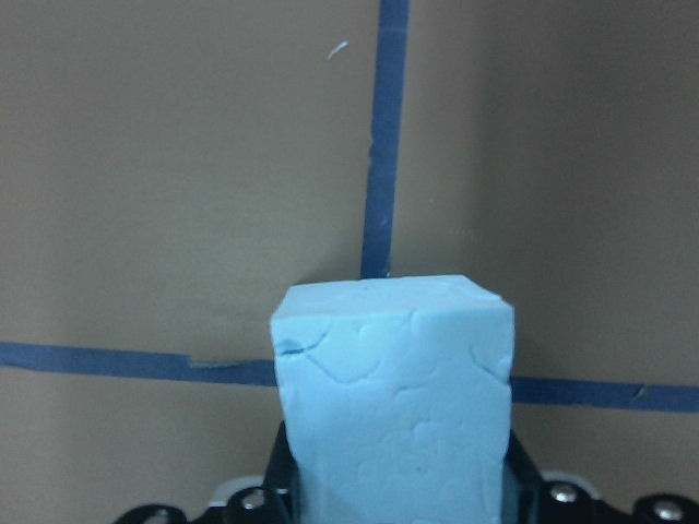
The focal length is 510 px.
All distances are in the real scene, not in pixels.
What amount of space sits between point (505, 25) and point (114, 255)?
157 millimetres

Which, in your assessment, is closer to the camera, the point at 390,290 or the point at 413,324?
the point at 413,324

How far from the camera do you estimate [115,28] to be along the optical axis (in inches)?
6.72

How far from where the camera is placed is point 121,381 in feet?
0.606

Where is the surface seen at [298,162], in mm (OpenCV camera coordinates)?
(-19, -35, 176)

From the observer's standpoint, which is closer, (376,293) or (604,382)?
(376,293)

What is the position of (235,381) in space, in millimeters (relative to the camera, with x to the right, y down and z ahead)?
(-44, 44, 185)

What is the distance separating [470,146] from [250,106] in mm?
77

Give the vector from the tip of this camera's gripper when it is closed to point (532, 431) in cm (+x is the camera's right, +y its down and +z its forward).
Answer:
(5.4, 0.5, 2.6)

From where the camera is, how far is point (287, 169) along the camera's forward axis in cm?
17.7

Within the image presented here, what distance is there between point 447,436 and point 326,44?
0.131 metres

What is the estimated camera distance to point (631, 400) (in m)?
0.186

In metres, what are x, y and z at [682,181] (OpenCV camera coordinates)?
(0.115, -0.028, 0.177)

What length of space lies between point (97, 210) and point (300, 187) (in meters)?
0.072

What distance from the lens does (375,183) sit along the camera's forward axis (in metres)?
0.177

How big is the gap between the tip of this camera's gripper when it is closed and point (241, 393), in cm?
5.9

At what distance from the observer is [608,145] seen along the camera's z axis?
0.577 feet

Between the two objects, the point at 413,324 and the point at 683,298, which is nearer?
the point at 413,324

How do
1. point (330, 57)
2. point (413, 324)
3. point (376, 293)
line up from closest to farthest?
point (413, 324)
point (376, 293)
point (330, 57)

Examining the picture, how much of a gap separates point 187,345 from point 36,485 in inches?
3.11

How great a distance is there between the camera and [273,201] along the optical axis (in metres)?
0.178

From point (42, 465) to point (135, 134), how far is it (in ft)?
0.417

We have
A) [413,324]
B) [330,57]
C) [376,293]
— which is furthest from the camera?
[330,57]

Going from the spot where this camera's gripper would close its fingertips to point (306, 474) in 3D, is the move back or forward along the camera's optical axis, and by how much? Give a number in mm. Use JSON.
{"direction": "back", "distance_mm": 27}

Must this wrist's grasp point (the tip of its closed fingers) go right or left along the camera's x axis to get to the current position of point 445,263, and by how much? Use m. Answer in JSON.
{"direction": "right", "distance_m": 0.020}

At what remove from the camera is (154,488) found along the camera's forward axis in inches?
7.42

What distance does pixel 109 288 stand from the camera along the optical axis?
7.12 inches
